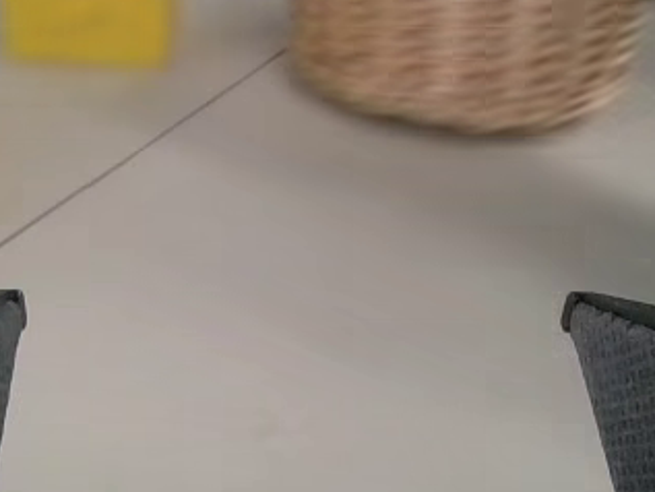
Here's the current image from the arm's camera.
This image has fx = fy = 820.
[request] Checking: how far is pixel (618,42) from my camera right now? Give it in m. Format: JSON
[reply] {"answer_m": 0.452}
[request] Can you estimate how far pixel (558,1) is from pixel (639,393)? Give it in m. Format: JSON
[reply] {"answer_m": 0.360}
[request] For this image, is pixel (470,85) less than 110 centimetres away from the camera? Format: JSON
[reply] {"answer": true}
